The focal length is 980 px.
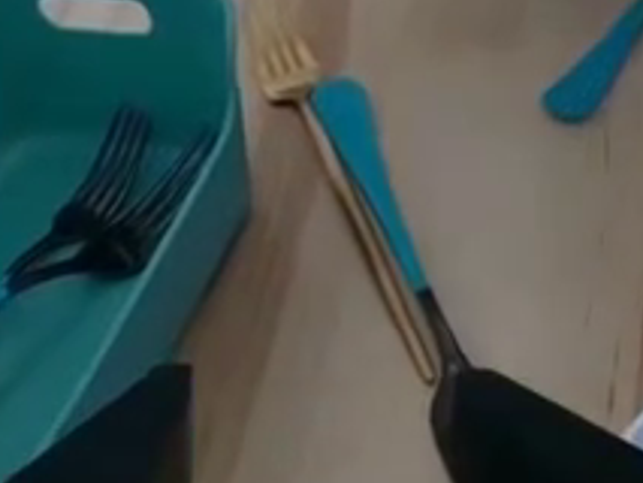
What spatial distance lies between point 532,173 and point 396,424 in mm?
103

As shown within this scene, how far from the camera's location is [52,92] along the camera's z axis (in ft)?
1.25

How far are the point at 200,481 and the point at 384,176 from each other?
0.12m

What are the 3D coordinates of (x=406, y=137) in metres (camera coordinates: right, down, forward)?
(0.030, -0.037, 0.357)

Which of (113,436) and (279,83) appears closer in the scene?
(113,436)

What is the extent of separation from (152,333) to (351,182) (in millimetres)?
97

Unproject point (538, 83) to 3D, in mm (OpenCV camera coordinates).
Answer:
(78, -57, 361)

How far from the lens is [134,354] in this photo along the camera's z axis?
27.4 cm

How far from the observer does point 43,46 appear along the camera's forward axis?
1.204 feet

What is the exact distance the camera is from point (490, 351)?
0.965 feet

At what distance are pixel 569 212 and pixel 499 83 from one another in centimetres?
6.7

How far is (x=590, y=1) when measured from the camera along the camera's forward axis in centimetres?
38.4

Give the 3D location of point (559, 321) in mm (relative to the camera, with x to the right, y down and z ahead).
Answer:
(70, 24, 296)

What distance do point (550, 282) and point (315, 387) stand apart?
0.08 meters

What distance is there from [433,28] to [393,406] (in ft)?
0.56

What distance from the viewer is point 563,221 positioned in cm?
31.9

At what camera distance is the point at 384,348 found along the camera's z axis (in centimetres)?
30.2

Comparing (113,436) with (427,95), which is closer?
(113,436)

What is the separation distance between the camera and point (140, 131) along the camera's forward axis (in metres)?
0.36

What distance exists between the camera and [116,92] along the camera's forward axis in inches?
14.54
